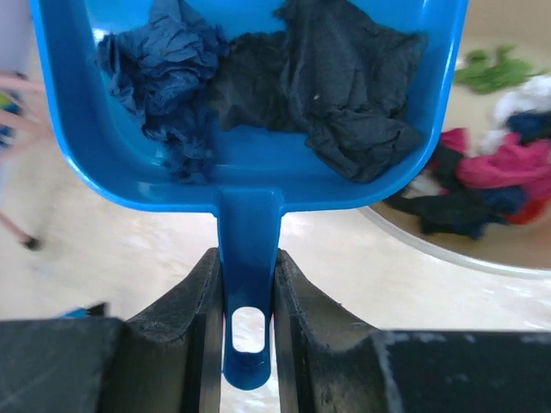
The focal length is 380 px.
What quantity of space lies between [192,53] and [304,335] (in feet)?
0.29

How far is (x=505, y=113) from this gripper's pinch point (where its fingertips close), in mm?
360

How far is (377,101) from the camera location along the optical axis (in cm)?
12.8

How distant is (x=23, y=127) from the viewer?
0.60 metres

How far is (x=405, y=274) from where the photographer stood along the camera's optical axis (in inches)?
16.14

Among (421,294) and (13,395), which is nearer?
(13,395)

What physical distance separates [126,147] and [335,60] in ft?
0.25

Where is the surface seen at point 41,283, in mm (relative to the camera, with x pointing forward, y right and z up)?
(588, -385, -127)

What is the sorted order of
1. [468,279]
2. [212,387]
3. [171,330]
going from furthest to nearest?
1. [468,279]
2. [212,387]
3. [171,330]

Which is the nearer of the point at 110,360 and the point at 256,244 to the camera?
the point at 110,360

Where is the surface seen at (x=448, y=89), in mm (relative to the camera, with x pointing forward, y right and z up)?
(114, 51, 35)

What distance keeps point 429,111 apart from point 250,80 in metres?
0.06

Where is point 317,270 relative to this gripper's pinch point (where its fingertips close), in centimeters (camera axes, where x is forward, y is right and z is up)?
(29.5, 5.9, -4.7)

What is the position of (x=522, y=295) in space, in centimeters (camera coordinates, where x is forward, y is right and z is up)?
(37.4, 24.0, -8.7)

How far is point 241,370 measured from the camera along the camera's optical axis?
13.7cm

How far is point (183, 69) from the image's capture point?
11.7 cm

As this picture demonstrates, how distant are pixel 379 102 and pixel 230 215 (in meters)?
0.06

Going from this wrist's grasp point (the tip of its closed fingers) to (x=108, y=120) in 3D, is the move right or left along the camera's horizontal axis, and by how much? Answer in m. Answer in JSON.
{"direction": "left", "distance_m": 0.046}

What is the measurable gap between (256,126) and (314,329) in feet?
0.26

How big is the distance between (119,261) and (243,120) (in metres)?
0.48

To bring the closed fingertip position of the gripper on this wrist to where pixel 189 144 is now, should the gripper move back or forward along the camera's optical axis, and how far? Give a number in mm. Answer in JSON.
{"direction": "back", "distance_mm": 21}

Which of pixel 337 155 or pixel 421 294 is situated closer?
pixel 337 155

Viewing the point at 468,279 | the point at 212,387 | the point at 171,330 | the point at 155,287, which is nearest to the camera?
the point at 171,330

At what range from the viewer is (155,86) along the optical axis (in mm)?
117

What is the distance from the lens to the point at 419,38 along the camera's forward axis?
12.0 cm

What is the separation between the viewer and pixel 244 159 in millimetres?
135

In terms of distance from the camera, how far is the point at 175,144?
0.13 m
